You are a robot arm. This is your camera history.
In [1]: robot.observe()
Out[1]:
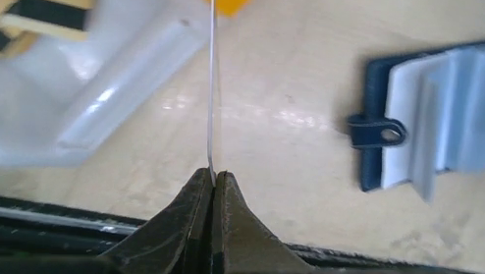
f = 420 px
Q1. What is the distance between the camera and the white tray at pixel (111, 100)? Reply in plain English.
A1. The camera is separated from the white tray at pixel (111, 100) by 218 mm.

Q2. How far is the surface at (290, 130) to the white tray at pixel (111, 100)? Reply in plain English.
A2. The surface at (290, 130) and the white tray at pixel (111, 100) are 132 mm apart.

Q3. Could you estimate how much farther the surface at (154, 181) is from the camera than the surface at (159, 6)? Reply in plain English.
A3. Relative to the camera, the surface at (154, 181) is deeper than the surface at (159, 6) by 55 mm.

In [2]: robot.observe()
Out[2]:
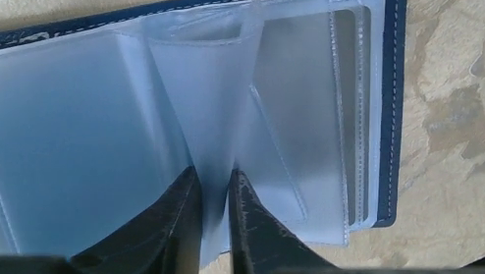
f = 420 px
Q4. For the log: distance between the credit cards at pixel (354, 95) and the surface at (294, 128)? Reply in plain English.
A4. The distance separating the credit cards at pixel (354, 95) and the surface at (294, 128) is roughly 25 mm.

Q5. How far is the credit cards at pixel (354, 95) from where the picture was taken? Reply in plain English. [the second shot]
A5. Seen from the camera, the credit cards at pixel (354, 95) lie at a depth of 150 mm.

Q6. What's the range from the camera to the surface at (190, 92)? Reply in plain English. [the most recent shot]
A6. The surface at (190, 92) lies at roughly 128 mm from the camera.

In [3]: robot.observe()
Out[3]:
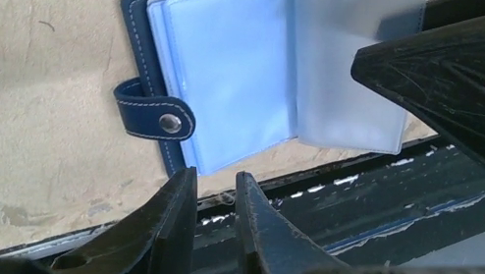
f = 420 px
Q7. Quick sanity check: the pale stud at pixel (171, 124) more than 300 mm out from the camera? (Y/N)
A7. N

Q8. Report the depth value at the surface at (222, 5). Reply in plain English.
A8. The surface at (222, 5) sits 182 mm from the camera.

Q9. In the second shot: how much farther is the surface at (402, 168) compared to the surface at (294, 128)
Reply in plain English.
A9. The depth offset of the surface at (402, 168) relative to the surface at (294, 128) is 25 mm.

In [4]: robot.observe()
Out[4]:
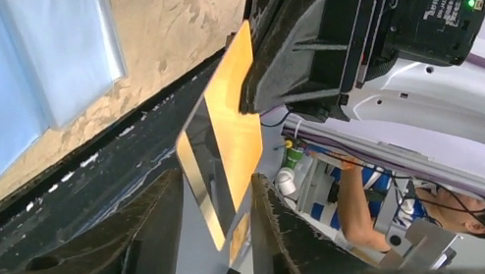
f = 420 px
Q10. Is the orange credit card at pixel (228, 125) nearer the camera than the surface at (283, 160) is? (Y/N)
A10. Y

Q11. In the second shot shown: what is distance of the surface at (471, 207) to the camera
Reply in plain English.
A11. The camera is separated from the surface at (471, 207) by 192 mm.

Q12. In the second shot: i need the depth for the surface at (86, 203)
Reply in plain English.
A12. The z-distance from the camera to the surface at (86, 203) is 138 mm.

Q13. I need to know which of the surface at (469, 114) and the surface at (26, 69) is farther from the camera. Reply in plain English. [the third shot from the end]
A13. In terms of distance to the camera, between the surface at (469, 114) and the surface at (26, 69) the larger belongs to the surface at (469, 114).

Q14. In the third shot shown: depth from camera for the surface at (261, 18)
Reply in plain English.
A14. The camera's distance to the surface at (261, 18) comes out to 192 mm.

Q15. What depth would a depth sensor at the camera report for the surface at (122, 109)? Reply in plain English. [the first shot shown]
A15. The depth at the surface at (122, 109) is 227 mm.

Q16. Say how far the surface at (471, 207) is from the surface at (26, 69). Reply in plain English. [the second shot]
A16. The segment joining the surface at (471, 207) and the surface at (26, 69) has a length of 188 mm.

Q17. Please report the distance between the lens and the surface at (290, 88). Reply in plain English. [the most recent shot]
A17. From where the picture was taken, the surface at (290, 88) is about 190 mm away.

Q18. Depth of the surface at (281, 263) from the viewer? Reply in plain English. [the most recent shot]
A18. The photo places the surface at (281, 263) at a depth of 75 mm.

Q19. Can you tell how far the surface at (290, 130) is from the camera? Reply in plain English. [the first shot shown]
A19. Measured from the camera, the surface at (290, 130) is 301 mm away.

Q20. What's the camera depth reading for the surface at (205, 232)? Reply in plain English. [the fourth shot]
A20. Along the camera's viewing axis, the surface at (205, 232) is 649 mm out.

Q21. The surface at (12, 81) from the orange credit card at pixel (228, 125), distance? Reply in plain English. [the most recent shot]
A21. The real-world distance between the surface at (12, 81) and the orange credit card at pixel (228, 125) is approximately 136 mm.

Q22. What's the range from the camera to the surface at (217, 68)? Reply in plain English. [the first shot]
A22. The distance from the camera to the surface at (217, 68) is 271 mm.

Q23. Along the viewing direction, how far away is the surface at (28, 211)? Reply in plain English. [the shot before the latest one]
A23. The surface at (28, 211) appears at a camera distance of 213 mm.

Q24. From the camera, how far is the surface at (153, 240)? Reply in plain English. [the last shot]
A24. Measured from the camera, the surface at (153, 240) is 98 mm away.

